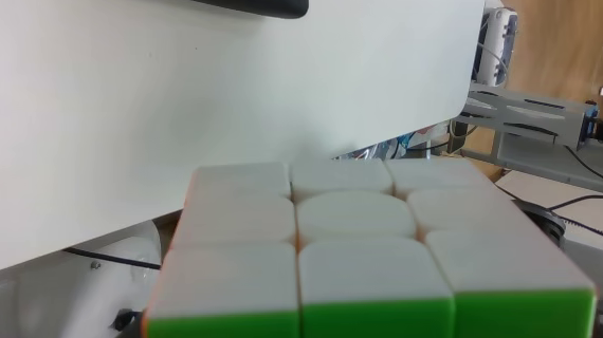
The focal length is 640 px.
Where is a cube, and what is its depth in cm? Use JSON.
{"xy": [377, 300], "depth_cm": 7.4}
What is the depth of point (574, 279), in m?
0.078
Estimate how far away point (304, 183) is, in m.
0.111
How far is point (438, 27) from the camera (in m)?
0.720
